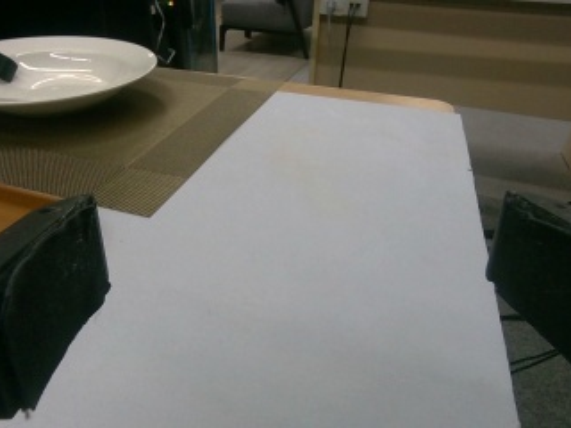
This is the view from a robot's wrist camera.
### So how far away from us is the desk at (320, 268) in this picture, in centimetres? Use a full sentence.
The desk at (320, 268) lies at roughly 20.9 centimetres from the camera.

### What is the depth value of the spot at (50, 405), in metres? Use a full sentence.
From the lens, the spot at (50, 405) is about 0.142 metres away.

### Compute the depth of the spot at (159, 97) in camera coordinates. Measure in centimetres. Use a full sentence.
Looking through the camera, the spot at (159, 97) is about 41.9 centimetres away.

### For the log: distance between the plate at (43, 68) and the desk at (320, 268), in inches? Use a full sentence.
distance from the plate at (43, 68) to the desk at (320, 268) is roughly 16.6 inches

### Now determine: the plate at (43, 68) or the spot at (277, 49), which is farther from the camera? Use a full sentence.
Given the plate at (43, 68) and the spot at (277, 49), the farther one from the lens is the spot at (277, 49).

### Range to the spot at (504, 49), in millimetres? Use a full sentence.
The camera sees the spot at (504, 49) at a depth of 1323 millimetres.

